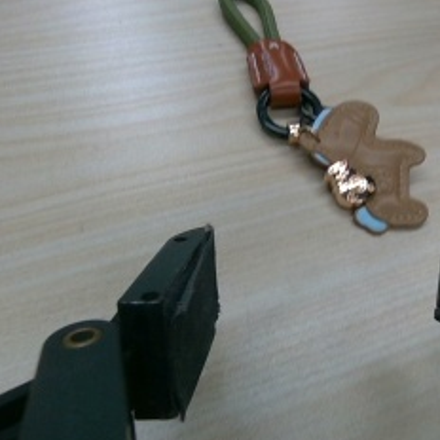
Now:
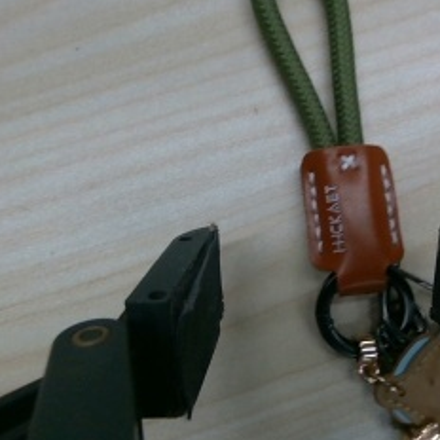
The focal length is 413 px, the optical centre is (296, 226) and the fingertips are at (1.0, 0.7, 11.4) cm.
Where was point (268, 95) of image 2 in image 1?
[228, 41]
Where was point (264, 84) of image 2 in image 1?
[226, 37]
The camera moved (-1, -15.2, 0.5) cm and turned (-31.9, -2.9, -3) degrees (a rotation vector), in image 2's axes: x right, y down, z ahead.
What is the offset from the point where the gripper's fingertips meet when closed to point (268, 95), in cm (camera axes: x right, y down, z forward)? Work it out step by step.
In image 1: (228, 41)
Lens distortion: small
With the camera's turn undone = (228, 41) rotated by (31.9, 2.9, 3) degrees = (238, -388)
Shift in y = -388 - 95 = -483 px
Pixels from centre = -388 - 226 = -614 px
Depth = (focal length × move down - pixels from centre × move ahead) / shift = (413 × (-15.2) - (-614) × 0.5) / (-483) = (-6277.6 - (-307)) / (-483) = -5970.6 / (-483) = 12.4 cm
Right of the camera = (x - centre x) × depth / focal length = (268 - 296) × 12.4 / 413 = -0.8 cm
Down from the camera = (y - centre y) × depth / focal length = (95 - 226) × 12.4 / 413 = -3.9 cm
Offset = (right, down, depth) - fingertips = (-0.8, -3.9, 12.4) - (1.0, 0.7, 11.4) = (-1.8, -4.6, 1.0) cm
Between the fingers? no
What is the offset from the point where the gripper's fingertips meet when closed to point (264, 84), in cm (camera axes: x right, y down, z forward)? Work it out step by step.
In image 1: (226, 37)
Lens distortion: small
With the camera's turn undone = (226, 37) rotated by (31.9, 2.9, 3) degrees = (235, -399)
Shift in y = -399 - 84 = -483 px
Pixels from centre = -399 - 226 = -625 px
Depth = (focal length × move down - pixels from centre × move ahead) / shift = (413 × (-15.2) - (-625) × 0.5) / (-483) = (-6277.6 - (-312.5)) / (-483) = -5965.1 / (-483) = 12.4 cm
Right of the camera = (x - centre x) × depth / focal length = (264 - 296) × 12.4 / 413 = -1.0 cm
Down from the camera = (y - centre y) × depth / focal length = (84 - 226) × 12.4 / 413 = -4.3 cm
Offset = (right, down, depth) - fingertips = (-1.0, -4.3, 12.4) - (1.0, 0.7, 11.4) = (-2.0, -5.0, 1.0) cm
Between the fingers? no
